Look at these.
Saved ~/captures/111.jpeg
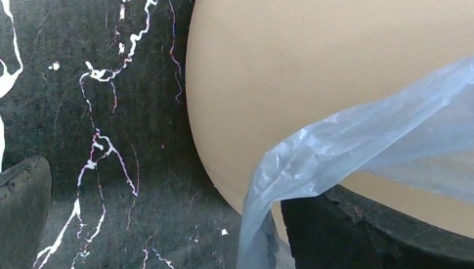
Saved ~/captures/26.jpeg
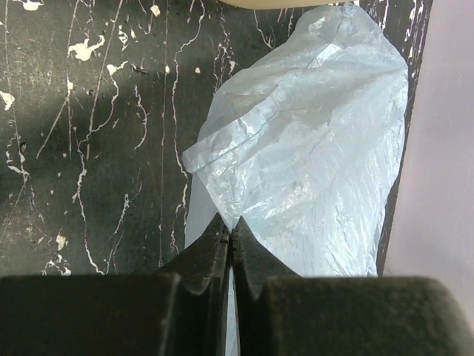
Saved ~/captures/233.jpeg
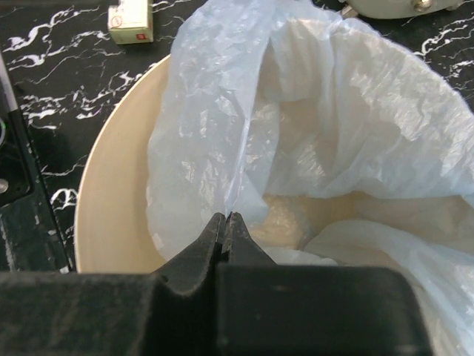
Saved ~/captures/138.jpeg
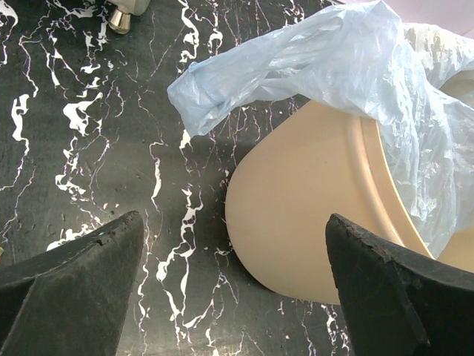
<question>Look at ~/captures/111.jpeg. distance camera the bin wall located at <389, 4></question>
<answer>About 5.5 inches.</answer>
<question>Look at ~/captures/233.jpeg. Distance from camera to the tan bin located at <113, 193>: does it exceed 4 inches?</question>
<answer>Yes.</answer>
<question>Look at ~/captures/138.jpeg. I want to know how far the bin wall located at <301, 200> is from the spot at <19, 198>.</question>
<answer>About 10.4 inches.</answer>
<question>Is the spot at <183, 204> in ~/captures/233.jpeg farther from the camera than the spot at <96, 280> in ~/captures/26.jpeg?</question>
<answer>Yes.</answer>
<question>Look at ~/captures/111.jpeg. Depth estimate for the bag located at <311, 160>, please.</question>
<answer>About 5.1 inches.</answer>
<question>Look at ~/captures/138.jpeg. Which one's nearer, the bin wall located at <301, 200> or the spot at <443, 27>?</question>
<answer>The bin wall located at <301, 200>.</answer>
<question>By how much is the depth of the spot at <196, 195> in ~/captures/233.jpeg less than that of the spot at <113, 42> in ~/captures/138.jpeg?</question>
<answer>8.8 inches.</answer>
